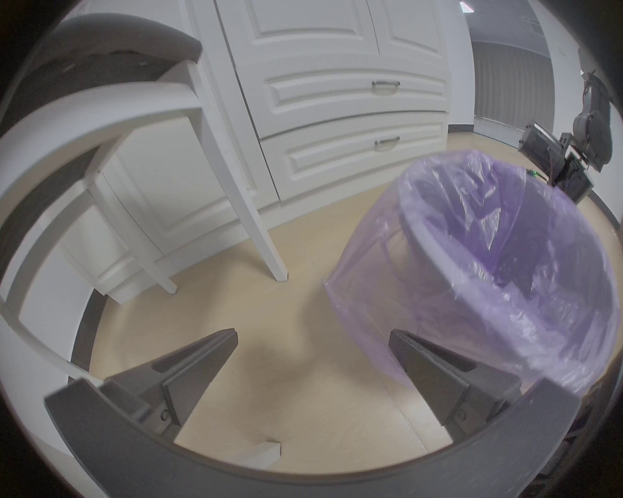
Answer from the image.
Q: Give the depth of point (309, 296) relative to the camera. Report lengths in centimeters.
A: about 33.7 cm
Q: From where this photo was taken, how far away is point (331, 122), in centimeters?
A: about 38.5 cm
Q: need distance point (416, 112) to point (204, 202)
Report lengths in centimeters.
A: about 74.7 cm
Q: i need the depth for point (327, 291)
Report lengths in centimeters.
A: about 32.5 cm
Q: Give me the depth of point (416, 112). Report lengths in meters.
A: about 0.427 m
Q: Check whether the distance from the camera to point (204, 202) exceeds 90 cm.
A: no
